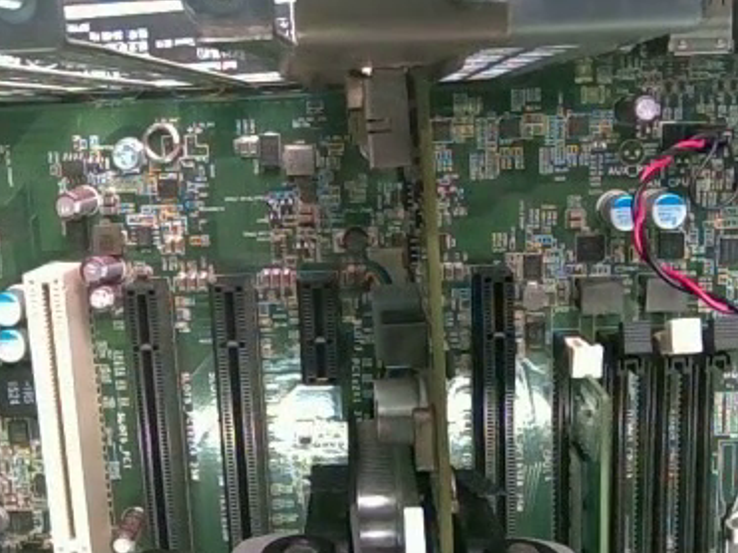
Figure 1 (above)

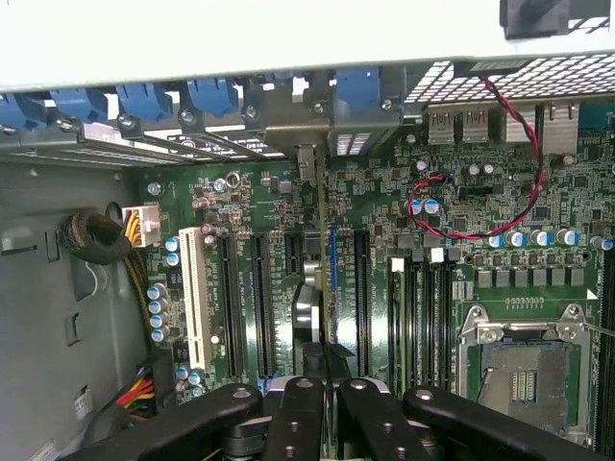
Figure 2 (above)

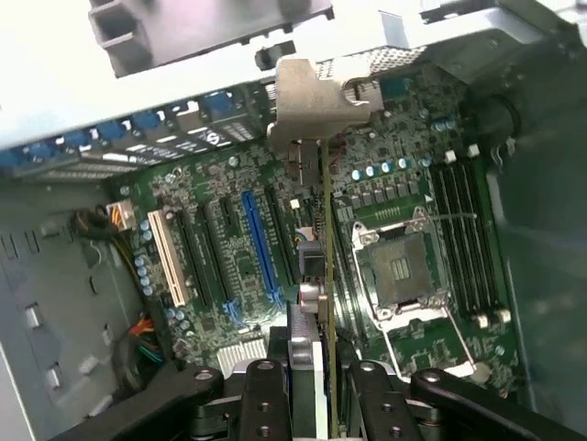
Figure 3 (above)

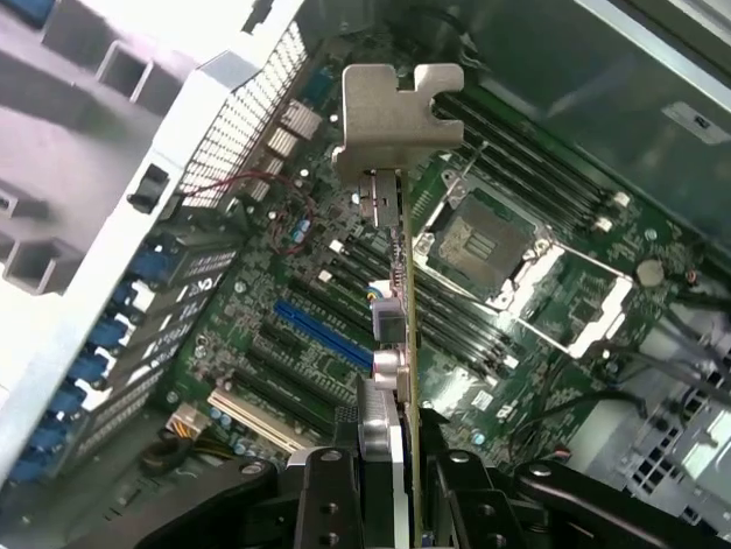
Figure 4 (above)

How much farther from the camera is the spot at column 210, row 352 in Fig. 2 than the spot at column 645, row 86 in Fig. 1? 59 mm
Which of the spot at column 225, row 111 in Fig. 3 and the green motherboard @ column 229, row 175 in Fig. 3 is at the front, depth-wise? The spot at column 225, row 111 in Fig. 3
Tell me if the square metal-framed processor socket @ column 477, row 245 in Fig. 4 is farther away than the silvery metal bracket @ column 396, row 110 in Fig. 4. Yes
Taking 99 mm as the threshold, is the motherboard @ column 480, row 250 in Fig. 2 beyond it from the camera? Yes
